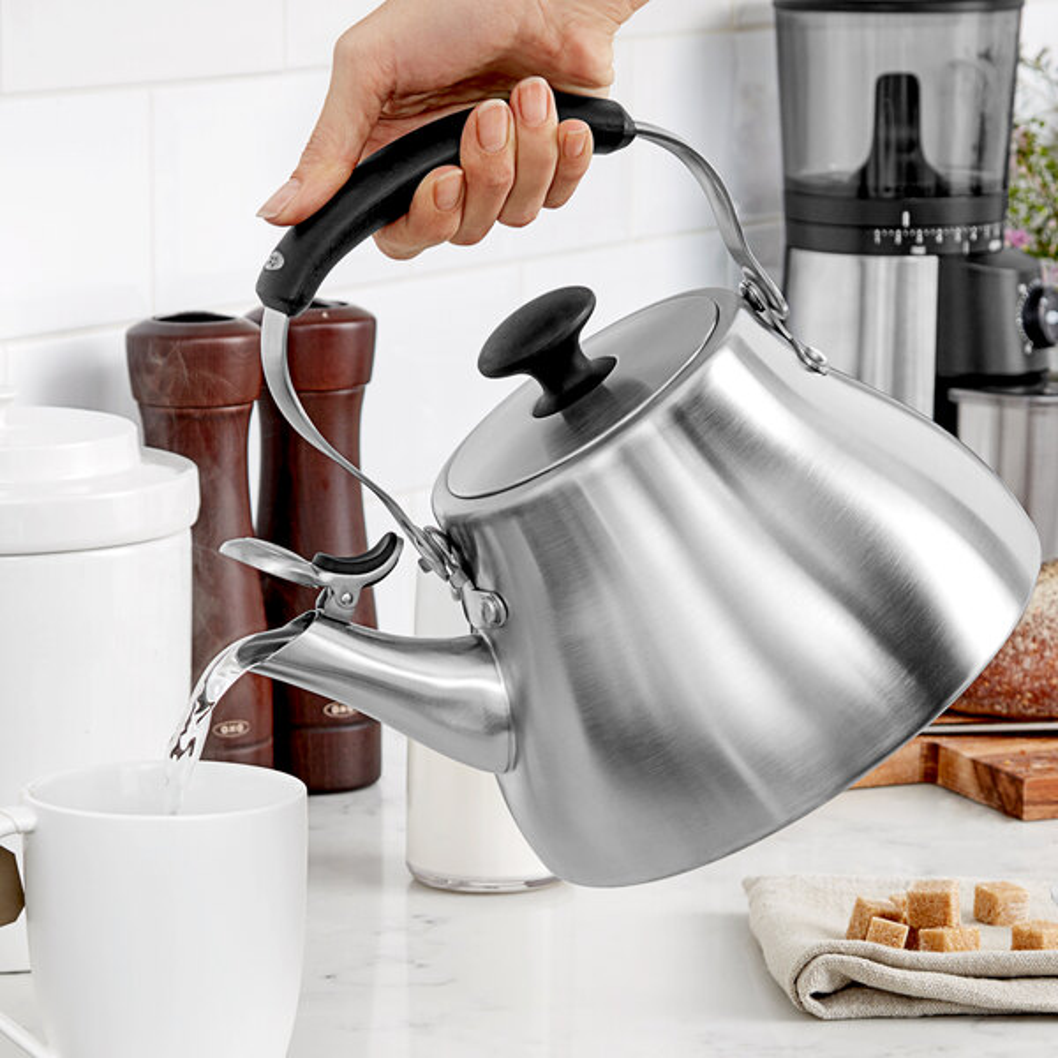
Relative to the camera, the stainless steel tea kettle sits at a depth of 99.1 centimetres.
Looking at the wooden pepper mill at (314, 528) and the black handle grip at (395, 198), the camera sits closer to the black handle grip.
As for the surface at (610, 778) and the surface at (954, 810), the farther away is the surface at (954, 810).
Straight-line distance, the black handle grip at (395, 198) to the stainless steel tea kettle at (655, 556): 15.9 centimetres.
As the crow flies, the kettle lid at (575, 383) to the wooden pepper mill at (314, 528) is 38.9 centimetres.
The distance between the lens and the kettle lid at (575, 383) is 105.2 centimetres.
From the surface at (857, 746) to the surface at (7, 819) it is 28.0 centimetres.
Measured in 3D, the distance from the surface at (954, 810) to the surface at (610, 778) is 45.9 centimetres.
